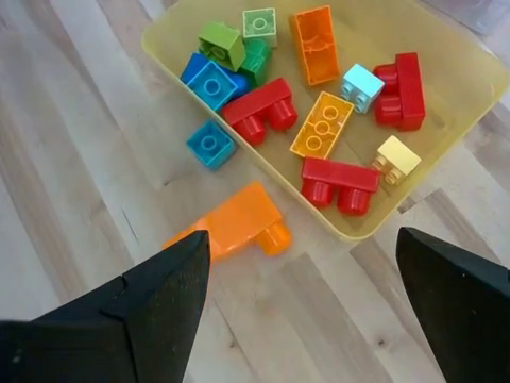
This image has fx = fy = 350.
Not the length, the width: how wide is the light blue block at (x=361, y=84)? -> 3.2 centimetres
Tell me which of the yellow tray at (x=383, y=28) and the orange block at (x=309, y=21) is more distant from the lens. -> The yellow tray
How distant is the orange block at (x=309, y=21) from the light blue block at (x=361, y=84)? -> 7.2 centimetres
